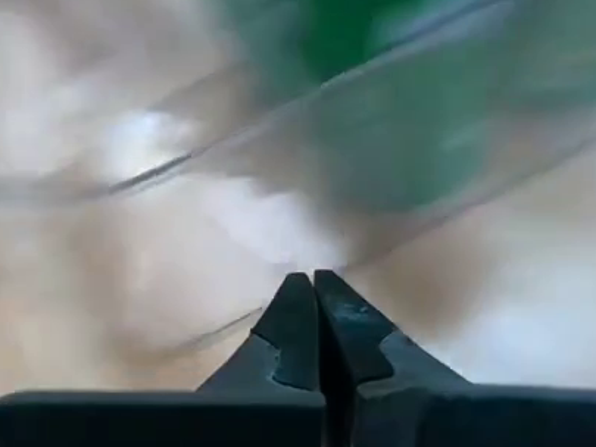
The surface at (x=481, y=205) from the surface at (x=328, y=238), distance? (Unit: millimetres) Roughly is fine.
55

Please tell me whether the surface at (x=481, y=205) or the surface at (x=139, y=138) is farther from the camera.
surface at (x=139, y=138)

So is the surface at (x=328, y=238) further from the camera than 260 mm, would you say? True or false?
false

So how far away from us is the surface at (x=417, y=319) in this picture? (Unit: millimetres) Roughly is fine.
157

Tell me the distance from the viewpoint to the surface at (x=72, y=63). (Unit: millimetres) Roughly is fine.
302

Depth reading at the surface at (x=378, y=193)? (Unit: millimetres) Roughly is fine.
187

